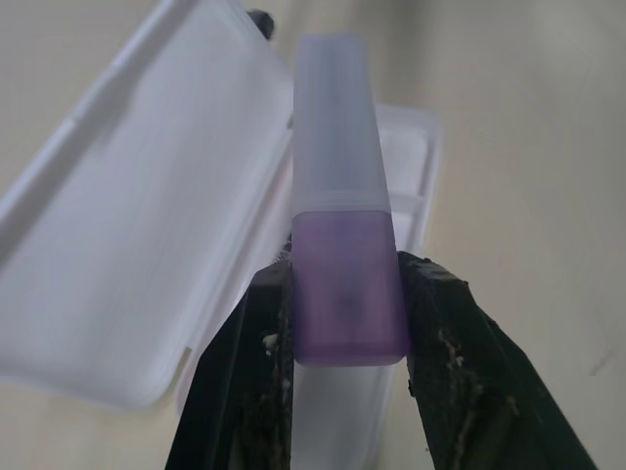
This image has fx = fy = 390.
Question: Depth estimate for the open case, please. Use m. Answer in a sentence.
Answer: Looking through the camera, the open case is about 0.158 m away.

Question: Hey, how wide's the lavender marker? Use m. Answer in a sentence.
Answer: The lavender marker measures 0.027 m across.

